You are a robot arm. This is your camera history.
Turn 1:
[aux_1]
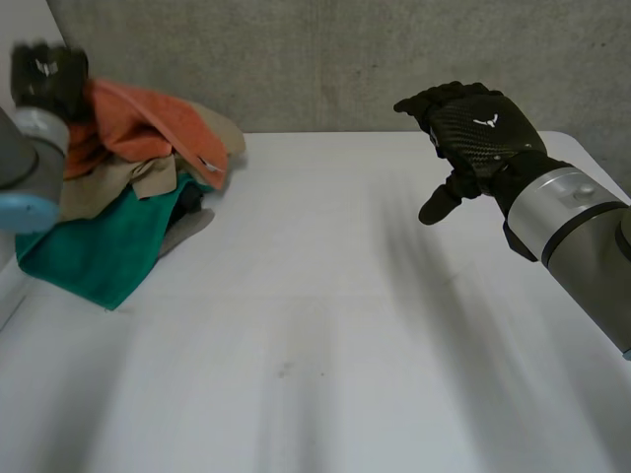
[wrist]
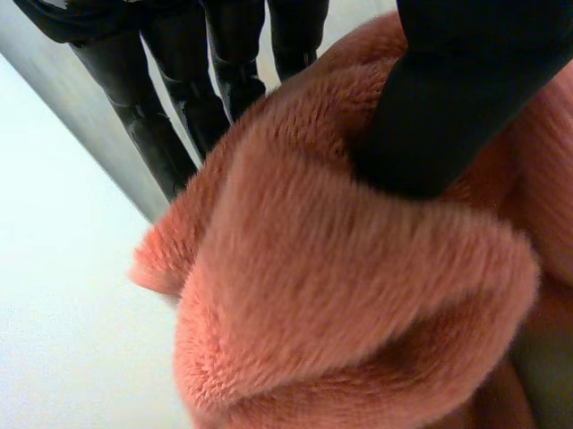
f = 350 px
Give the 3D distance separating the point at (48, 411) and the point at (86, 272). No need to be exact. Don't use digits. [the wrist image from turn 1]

one hundred ninety-three millimetres

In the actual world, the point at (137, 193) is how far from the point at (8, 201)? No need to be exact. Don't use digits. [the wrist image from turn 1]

one hundred seventy millimetres

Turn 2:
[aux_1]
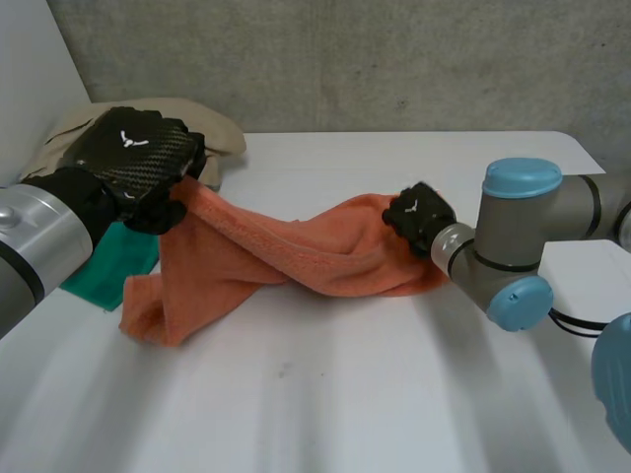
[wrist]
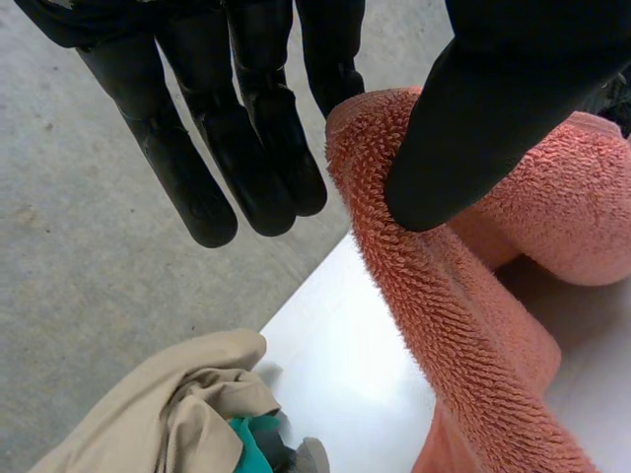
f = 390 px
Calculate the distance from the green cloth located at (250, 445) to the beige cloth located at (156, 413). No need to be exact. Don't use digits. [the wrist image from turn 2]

eighty-seven millimetres

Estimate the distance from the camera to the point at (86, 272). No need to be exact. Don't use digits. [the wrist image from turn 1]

four hundred ninety-one millimetres

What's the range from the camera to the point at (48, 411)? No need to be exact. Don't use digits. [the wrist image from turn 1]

four hundred seventy-four millimetres

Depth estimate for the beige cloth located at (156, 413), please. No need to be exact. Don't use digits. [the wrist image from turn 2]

three hundred thirty-two millimetres

